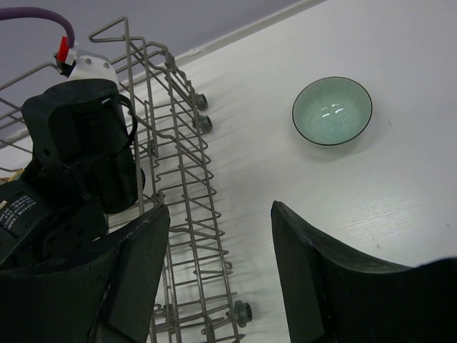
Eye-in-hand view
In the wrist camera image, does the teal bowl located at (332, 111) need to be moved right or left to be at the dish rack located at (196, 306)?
Left
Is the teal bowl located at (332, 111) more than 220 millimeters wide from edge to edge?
No
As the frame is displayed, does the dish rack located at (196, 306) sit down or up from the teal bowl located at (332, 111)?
Down
